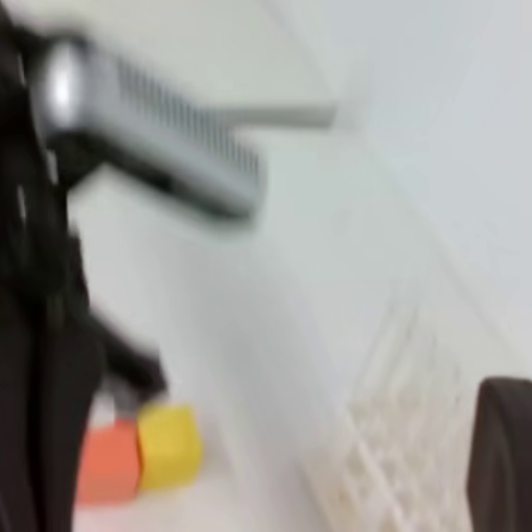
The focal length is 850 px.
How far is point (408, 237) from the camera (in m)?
0.818
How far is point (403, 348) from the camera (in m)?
0.623
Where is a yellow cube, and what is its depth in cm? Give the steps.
Pixel: (166, 427)
Edges: (168, 405), (171, 485)
Span in the image = sqrt((171 - 168)**2 + (485 - 405)**2) = 80 px
Real span ~ 4.8 cm
Depth = focal length * real span / span in the image = 850 * 4.8 / 80 = 51.0 cm
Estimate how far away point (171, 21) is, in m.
1.024
